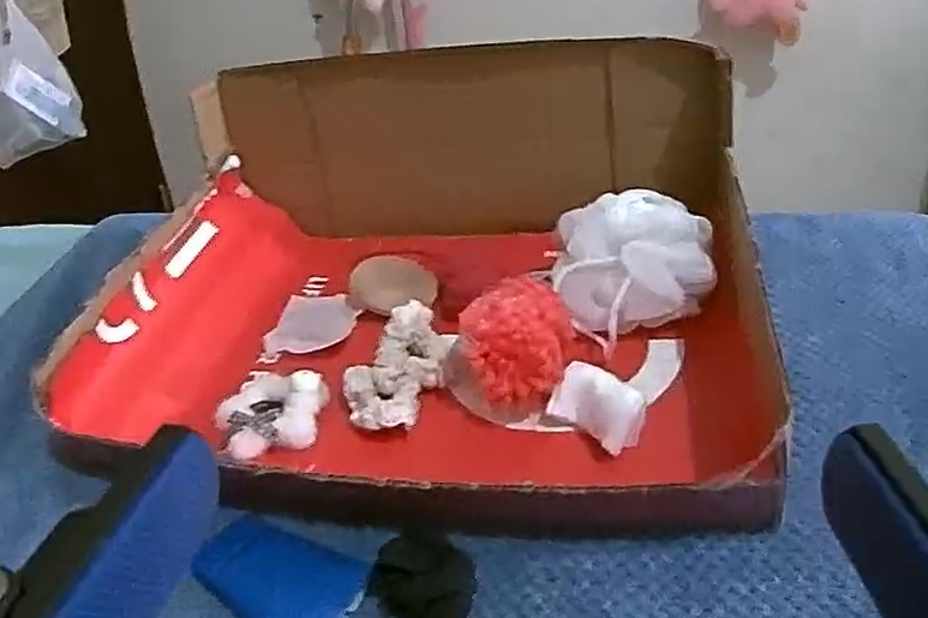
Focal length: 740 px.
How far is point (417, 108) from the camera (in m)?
0.487
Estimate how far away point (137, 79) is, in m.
1.598
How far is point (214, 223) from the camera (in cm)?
48.8
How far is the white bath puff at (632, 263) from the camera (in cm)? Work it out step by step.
True size: about 7.6 cm
Opposite edges: (616, 194), (647, 327)
Size in pixels = sqrt((647 - 616)^2 + (327 - 194)^2) = 137 px
Depth = focal length * true size / size in pixels = 740 * 7.6 / 137 = 41.1 cm
